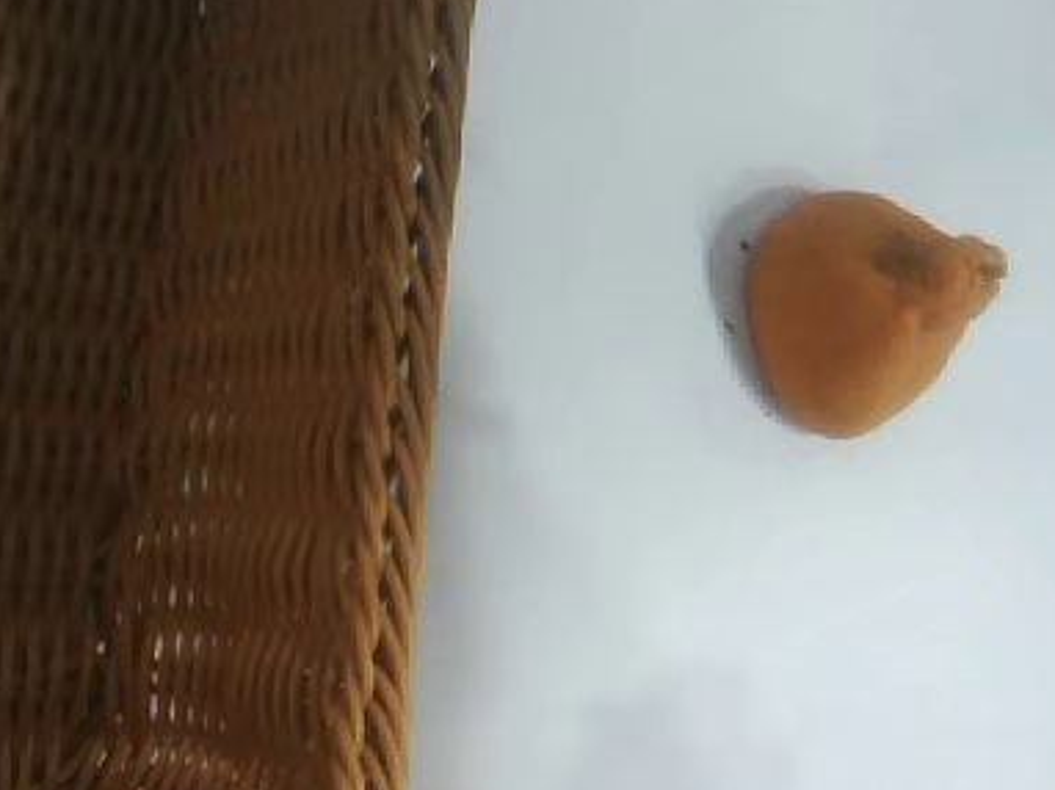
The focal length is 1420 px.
the orange at (854, 299) measured width (metres): 0.071
dist the basket at (84, 482) to the orange at (854, 299) (metres): 0.249
foreground pick, the orange at (854, 299) vs the basket at (84, 482): basket
